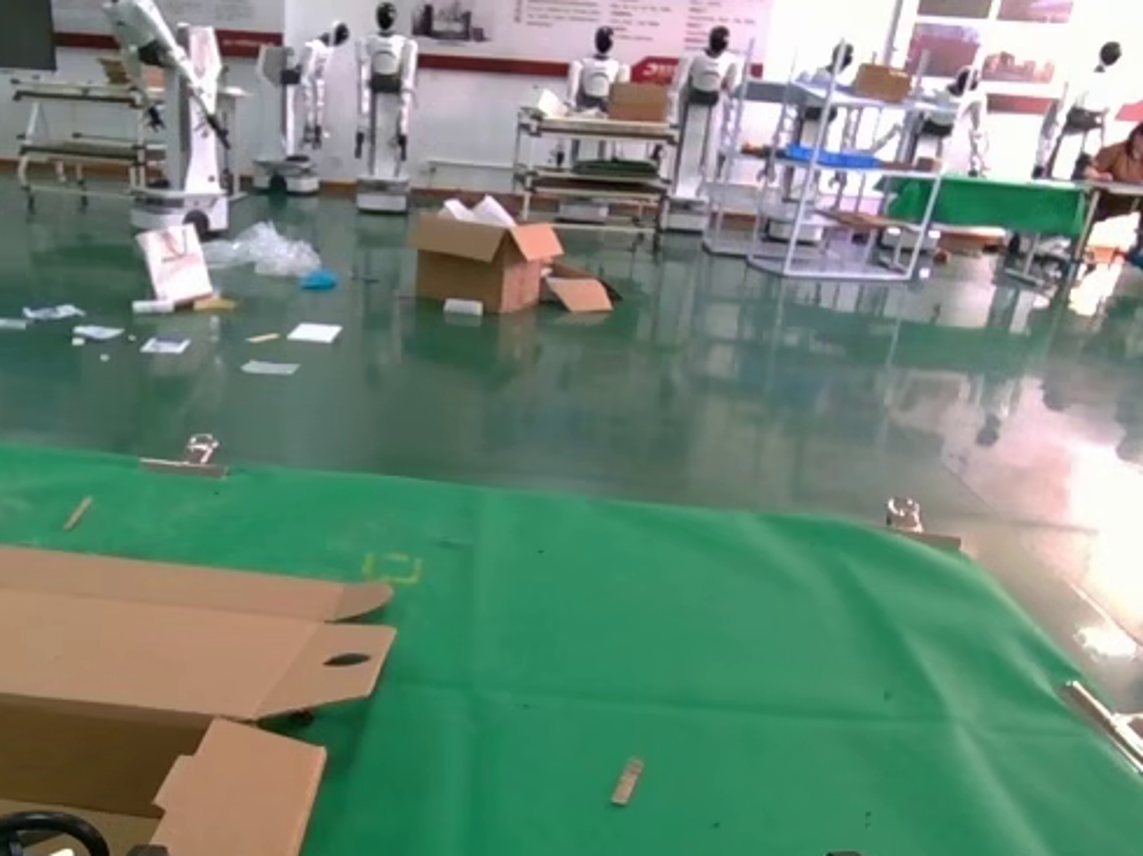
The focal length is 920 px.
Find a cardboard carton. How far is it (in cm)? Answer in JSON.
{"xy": [486, 264], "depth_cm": 414.6}
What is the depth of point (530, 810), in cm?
42.6
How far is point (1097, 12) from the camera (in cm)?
496.2
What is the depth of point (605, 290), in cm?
460.9
